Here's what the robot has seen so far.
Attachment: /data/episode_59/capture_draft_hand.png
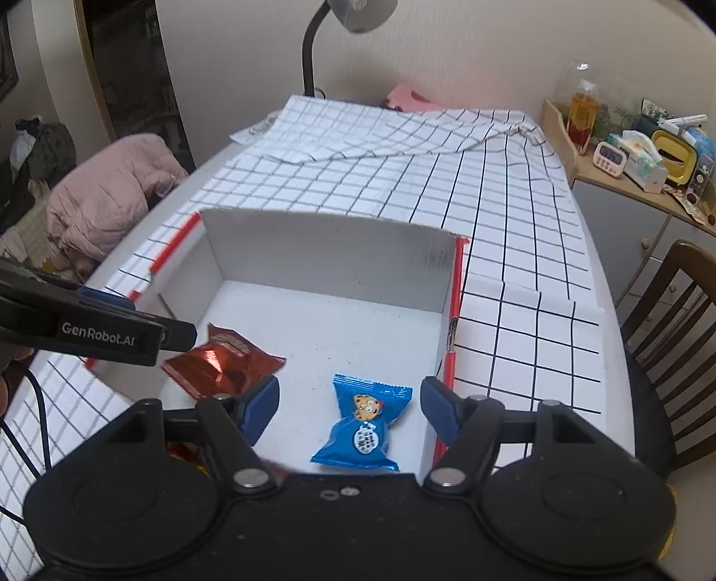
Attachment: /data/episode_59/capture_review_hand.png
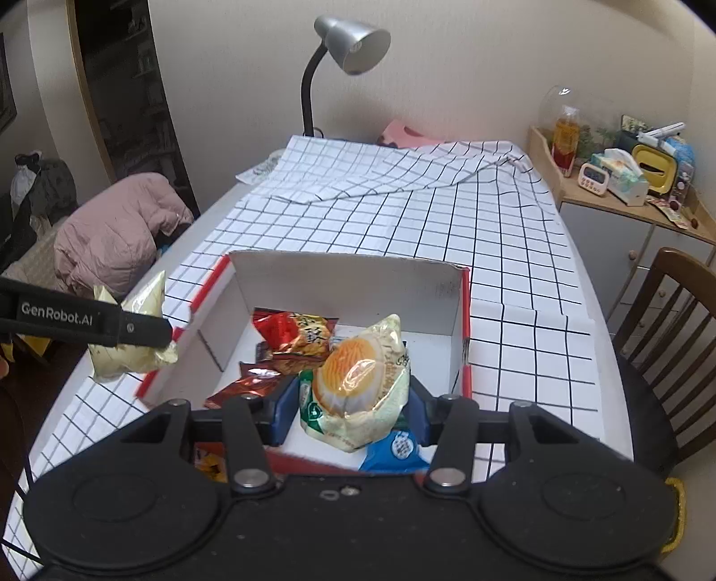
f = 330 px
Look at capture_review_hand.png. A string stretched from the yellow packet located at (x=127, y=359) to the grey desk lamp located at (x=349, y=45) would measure 694 mm.
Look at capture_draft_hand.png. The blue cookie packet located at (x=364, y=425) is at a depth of 247 mm.
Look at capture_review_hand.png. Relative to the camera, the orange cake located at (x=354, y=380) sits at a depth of 125 mm.
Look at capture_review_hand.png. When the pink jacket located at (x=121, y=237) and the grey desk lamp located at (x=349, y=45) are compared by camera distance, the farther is the pink jacket.
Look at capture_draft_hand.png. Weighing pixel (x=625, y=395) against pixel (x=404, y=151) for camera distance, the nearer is pixel (x=625, y=395).
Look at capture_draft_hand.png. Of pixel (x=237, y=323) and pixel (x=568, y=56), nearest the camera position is pixel (x=237, y=323).
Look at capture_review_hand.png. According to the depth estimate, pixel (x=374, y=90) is 851 mm from the camera.
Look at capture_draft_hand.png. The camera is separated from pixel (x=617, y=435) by 242 mm.
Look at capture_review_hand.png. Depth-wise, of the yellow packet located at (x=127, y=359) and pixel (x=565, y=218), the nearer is the yellow packet located at (x=127, y=359).
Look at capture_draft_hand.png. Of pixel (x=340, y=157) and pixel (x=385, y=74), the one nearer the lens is pixel (x=340, y=157).
